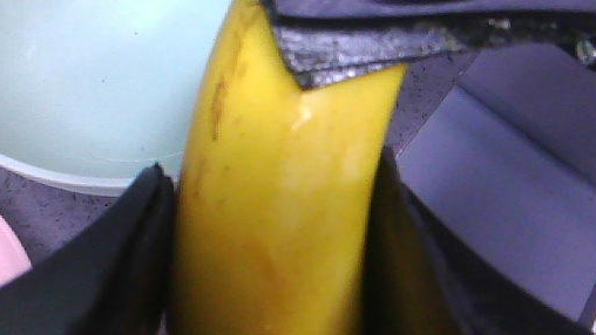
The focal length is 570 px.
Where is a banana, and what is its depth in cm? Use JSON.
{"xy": [280, 164], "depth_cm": 9.9}
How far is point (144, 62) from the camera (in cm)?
32.2
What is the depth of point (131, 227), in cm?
9.3
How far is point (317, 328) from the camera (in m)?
0.103
